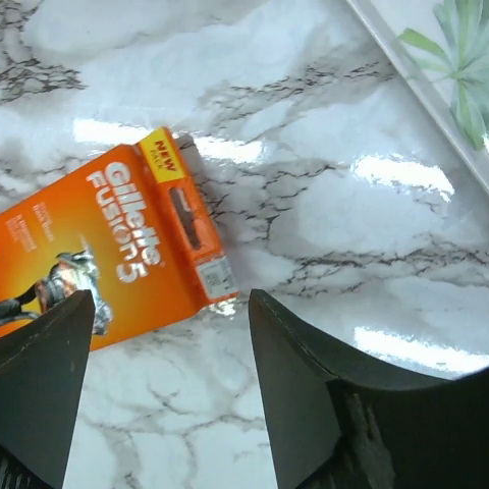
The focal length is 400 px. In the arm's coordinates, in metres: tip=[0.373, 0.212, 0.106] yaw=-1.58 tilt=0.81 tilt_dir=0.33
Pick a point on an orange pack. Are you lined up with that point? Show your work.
Orange pack: at (120, 229)
Where the gripper would land if lowered vertically: (215, 269)
Gap right in the picture ≈ -0.052 m
Gap up in the picture ≈ 0.021 m
Picture right, in the arm's axes = (cos(yaw), sin(yaw)) = (cos(-1.58), sin(-1.58)) = (-0.009, -1.000)
Picture up, in the arm's axes = (-sin(yaw), cos(yaw)) = (1.000, -0.009)
Move = gap right × picture right + gap up × picture up = -0.052 × (-0.009, -1.000) + 0.021 × (1.000, -0.009) = (0.021, 0.052) m
Target = tip + move = (0.373, 0.212) + (0.021, 0.052) = (0.394, 0.264) m
Length of the move = √(0.021² + 0.052²) = 0.056 m
Lined up (within 0.02 m)? 0.056 ≥ 0.02, so no
